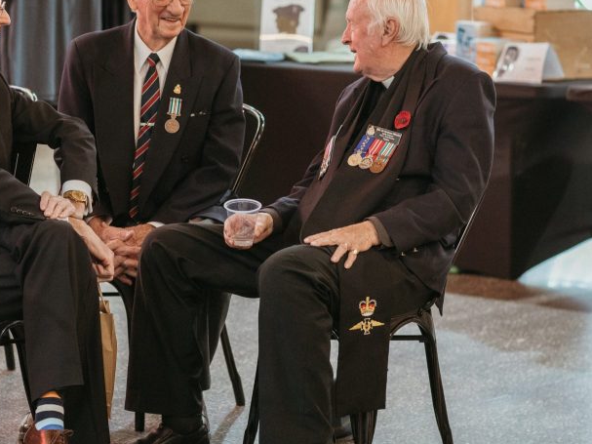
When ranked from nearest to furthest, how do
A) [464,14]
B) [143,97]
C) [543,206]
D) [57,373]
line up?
[57,373], [143,97], [543,206], [464,14]

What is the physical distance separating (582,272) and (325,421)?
5.18 meters

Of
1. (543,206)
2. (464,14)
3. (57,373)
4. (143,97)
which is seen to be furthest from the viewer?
(464,14)

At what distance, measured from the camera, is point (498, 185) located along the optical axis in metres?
10.3

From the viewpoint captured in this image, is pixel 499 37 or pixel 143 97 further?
pixel 499 37

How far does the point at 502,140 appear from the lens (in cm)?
1027

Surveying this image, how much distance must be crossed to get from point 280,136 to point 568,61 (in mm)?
1519

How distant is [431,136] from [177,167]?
114cm

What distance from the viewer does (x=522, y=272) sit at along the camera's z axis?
1055 cm

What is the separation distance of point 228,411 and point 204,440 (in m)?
0.85

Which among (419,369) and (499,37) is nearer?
(419,369)

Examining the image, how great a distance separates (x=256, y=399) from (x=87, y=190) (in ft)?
2.37

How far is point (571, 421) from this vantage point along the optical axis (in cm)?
715

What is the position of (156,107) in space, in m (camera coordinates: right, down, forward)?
(-0.40, -0.33, 7.11)

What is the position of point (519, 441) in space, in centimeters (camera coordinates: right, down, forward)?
(61, 60, 681)

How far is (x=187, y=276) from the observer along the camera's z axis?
6373 mm

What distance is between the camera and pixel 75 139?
675 centimetres

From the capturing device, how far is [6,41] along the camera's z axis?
43.1ft

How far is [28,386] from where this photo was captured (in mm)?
5993

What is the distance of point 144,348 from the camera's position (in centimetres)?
637

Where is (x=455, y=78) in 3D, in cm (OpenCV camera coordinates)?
(40, -36, 618)

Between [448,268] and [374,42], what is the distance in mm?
611

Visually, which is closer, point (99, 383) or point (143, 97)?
point (99, 383)
